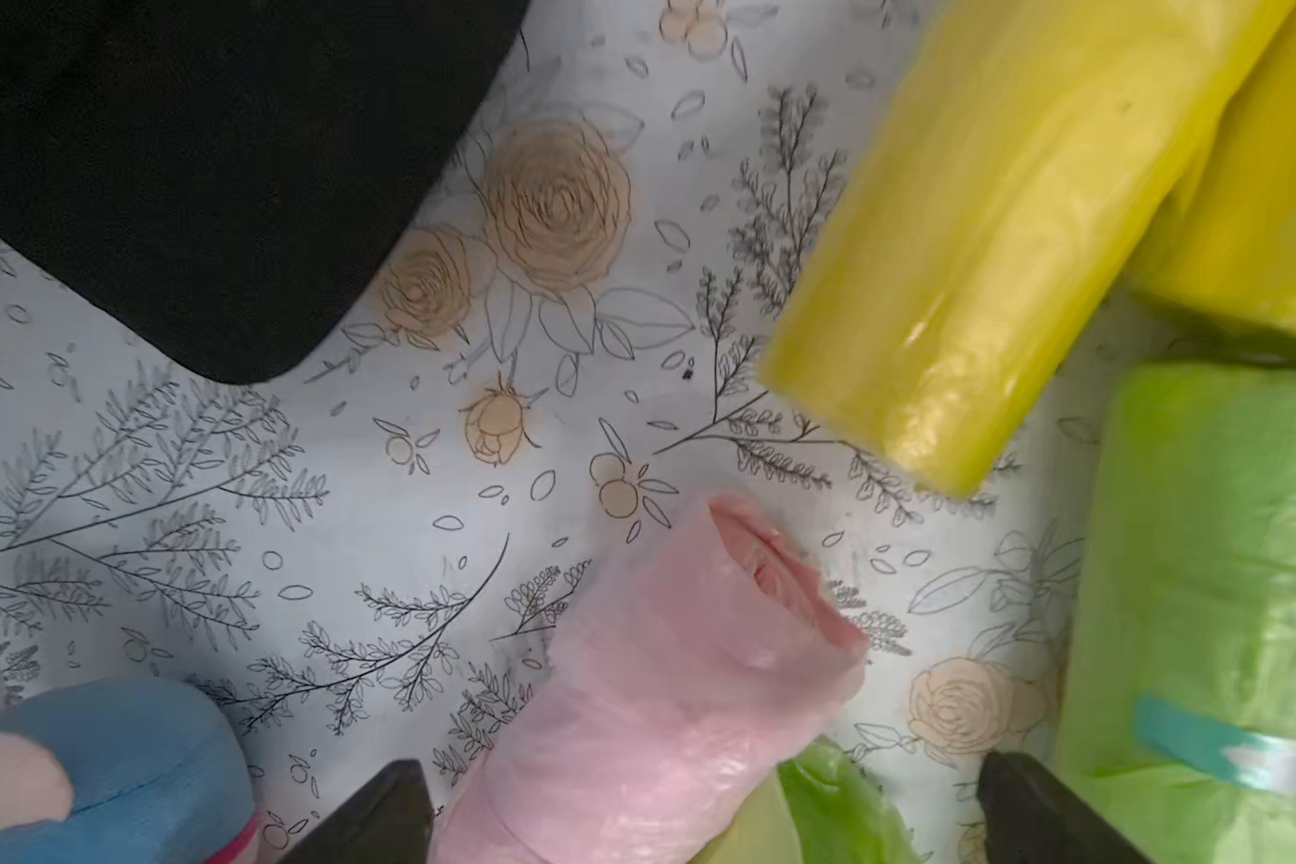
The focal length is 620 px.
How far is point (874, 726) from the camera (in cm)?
16.8
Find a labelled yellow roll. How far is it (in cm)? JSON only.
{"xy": [1120, 1], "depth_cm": 9.4}
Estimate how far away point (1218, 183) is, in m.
0.110
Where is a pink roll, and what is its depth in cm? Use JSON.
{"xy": [708, 660], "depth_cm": 11.8}
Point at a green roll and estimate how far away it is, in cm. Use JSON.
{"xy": [1266, 474], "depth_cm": 10.4}
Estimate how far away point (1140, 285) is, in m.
0.124
